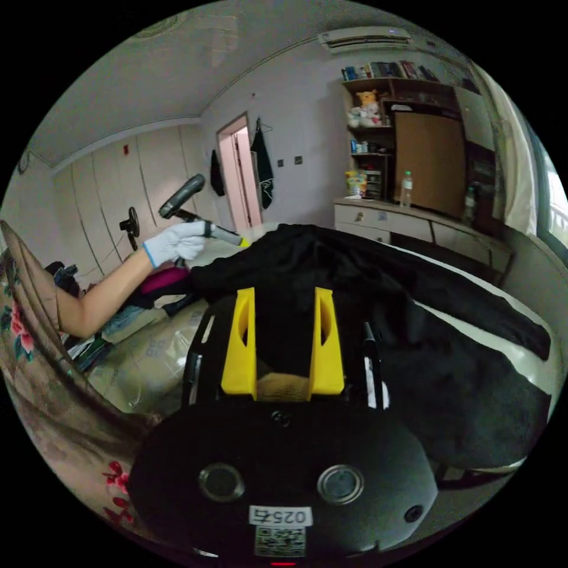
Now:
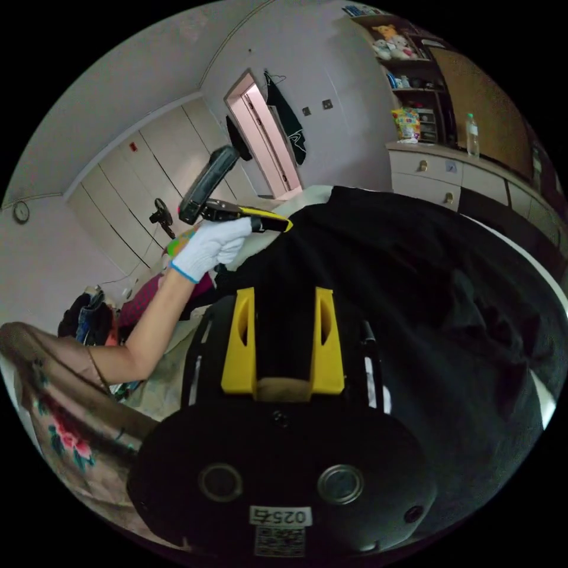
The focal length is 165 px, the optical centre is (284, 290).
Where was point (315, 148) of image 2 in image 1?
[280, 196]
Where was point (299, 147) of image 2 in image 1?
[267, 193]
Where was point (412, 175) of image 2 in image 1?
[351, 224]
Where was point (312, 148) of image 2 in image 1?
[278, 196]
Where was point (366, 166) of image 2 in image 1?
[319, 218]
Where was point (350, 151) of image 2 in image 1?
[308, 203]
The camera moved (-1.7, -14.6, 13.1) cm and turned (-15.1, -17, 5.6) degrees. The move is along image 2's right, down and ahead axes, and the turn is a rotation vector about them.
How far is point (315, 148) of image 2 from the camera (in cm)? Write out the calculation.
Same point in image 1: (280, 196)
Lens distortion: too large to triangulate
Depth ~ 164.5 cm
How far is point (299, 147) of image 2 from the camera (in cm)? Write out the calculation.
Same point in image 1: (267, 193)
Lens distortion: too large to triangulate
Depth ~ 173.0 cm
